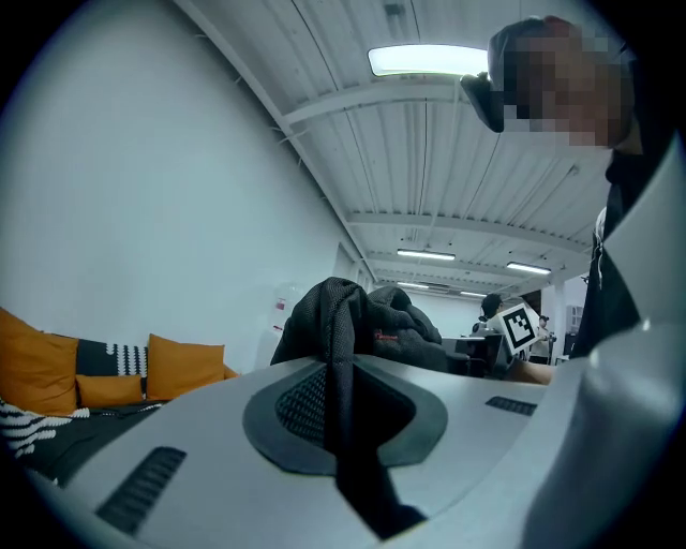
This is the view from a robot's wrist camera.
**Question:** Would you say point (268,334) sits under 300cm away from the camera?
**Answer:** yes

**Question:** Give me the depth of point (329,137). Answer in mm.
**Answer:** 1483mm

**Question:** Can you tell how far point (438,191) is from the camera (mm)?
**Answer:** 1869mm

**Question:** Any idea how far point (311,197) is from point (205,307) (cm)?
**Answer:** 182.8cm

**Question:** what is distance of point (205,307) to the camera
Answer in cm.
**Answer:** 97.3cm

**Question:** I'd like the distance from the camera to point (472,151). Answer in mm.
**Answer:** 1158mm

